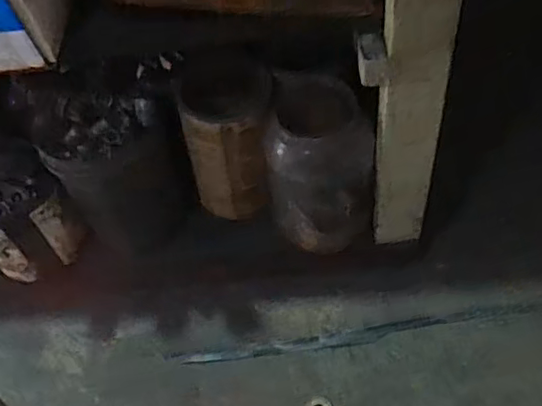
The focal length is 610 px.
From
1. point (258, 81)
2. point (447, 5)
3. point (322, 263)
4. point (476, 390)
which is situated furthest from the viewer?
point (322, 263)

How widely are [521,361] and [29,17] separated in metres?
0.79

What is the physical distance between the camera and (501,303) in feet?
3.04

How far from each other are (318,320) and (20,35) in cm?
57.4

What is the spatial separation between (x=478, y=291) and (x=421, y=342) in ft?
0.42

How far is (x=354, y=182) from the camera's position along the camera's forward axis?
0.82 m

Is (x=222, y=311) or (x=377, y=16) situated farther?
(x=222, y=311)

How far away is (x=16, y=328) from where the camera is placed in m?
1.00

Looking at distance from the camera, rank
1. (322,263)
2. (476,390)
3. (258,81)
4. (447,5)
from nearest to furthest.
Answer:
(447,5)
(258,81)
(476,390)
(322,263)

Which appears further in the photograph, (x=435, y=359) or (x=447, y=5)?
(x=435, y=359)

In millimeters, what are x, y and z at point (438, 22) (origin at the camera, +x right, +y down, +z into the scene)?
(165, -177, 603)

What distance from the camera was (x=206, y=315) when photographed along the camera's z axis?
992 mm

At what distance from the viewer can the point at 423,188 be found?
83.0 cm

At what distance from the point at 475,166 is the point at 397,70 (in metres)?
0.74

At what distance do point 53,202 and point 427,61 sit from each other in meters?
0.55

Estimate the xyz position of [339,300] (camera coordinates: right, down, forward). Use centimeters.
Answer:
(10.8, 15.3, 95.5)

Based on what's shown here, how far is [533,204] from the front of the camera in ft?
3.99

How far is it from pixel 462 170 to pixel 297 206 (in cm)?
62.6

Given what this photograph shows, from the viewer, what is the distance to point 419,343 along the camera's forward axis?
912mm

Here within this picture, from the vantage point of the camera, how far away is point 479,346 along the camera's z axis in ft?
2.96

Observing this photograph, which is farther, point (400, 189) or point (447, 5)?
point (400, 189)

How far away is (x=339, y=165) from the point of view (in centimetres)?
79.8

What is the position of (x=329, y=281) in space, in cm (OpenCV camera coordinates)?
(9.3, 12.4, 96.6)
